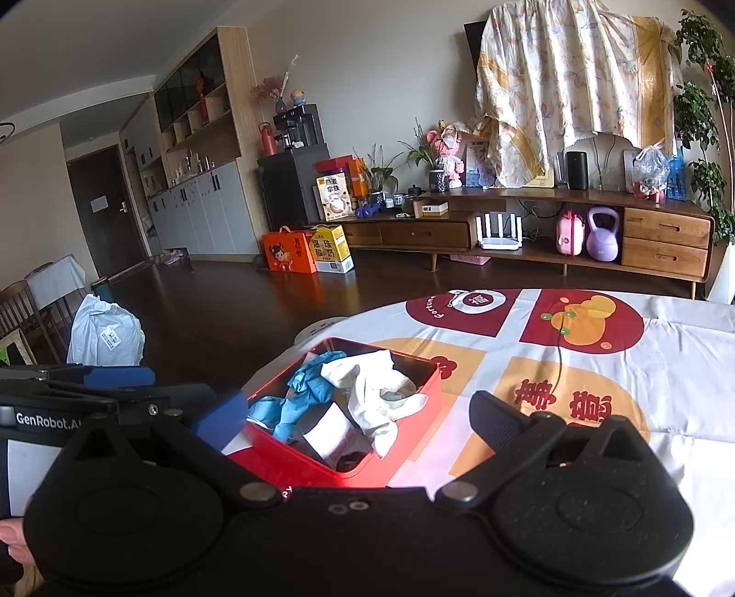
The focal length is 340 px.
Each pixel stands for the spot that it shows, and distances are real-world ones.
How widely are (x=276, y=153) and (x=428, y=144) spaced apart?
120.3cm

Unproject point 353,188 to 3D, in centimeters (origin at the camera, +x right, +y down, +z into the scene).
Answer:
(-4.6, -90.1, 235.8)

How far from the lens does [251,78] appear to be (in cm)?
241.3

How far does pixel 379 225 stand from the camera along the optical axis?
6.863 ft

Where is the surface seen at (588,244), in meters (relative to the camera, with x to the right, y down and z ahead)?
(1.141, -0.346, 1.418)

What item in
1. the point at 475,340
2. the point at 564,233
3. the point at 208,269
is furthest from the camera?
the point at 208,269

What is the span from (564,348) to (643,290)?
1.383m

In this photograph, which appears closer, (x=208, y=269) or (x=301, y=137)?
(x=301, y=137)

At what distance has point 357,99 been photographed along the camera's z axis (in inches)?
81.63

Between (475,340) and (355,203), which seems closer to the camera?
(475,340)

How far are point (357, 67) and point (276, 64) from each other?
837 millimetres

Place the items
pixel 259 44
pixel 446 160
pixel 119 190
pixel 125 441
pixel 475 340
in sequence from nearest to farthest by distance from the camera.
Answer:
1. pixel 125 441
2. pixel 475 340
3. pixel 446 160
4. pixel 259 44
5. pixel 119 190

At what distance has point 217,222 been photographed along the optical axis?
318.8 cm

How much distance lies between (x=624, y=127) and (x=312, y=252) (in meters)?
2.112

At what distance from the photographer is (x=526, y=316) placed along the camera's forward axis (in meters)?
0.543

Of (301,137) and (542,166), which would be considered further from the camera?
(301,137)

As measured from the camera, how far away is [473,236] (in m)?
1.807

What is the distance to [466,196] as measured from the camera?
1693mm

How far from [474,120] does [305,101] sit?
135.8cm

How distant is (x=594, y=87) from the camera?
112.2 centimetres

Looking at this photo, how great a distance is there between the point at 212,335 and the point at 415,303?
5.210 ft

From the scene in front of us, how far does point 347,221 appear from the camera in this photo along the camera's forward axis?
2.208 m

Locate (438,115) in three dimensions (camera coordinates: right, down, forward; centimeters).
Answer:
(48.4, -121.6, 182.4)
